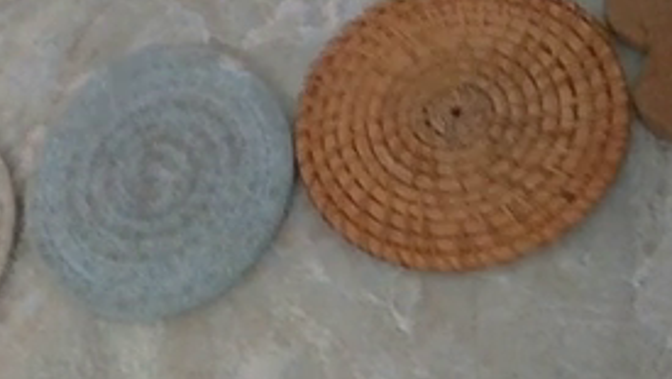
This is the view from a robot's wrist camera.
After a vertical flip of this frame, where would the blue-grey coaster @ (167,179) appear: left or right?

left

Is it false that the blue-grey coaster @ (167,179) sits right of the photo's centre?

yes

